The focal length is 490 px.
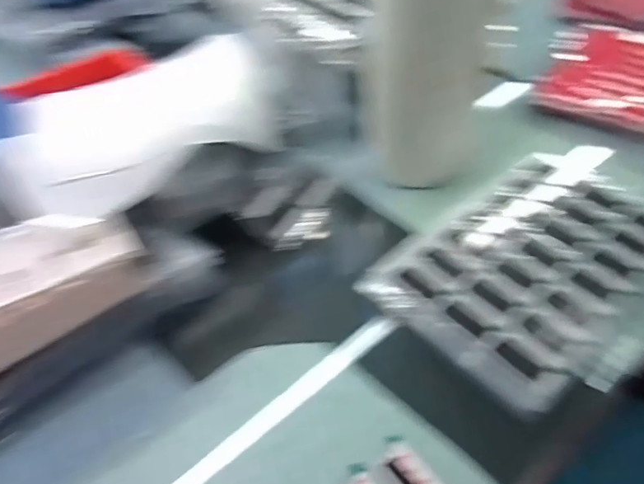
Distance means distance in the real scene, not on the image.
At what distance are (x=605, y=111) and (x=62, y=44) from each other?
823mm

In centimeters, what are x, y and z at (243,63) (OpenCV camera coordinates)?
(-10.2, -23.4, 68.8)

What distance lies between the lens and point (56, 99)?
0.638m

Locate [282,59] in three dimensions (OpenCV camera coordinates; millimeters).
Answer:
(-51, -241, 694)

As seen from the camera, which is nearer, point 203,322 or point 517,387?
point 517,387

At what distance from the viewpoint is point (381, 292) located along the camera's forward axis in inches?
19.54

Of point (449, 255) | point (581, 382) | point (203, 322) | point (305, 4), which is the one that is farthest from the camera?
point (305, 4)

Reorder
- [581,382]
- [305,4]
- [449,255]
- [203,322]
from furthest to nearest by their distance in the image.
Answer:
1. [305,4]
2. [203,322]
3. [449,255]
4. [581,382]

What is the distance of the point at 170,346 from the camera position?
1.818 ft

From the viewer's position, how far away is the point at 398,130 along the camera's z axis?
0.633 metres

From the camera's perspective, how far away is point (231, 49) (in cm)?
69.9

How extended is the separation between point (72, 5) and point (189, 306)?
0.602m

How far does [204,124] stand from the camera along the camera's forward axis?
0.560m

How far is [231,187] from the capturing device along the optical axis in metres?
0.590

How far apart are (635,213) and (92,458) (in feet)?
2.161

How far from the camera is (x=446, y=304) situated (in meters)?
0.480

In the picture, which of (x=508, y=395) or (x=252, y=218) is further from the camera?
(x=252, y=218)

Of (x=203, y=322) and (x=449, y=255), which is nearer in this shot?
(x=449, y=255)

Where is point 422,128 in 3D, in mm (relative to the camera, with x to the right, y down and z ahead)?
(127, -138, 623)

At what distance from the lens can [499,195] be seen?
1.947 ft

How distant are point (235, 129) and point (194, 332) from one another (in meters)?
0.236

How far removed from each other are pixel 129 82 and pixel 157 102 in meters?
0.062

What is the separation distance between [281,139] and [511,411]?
41.0cm
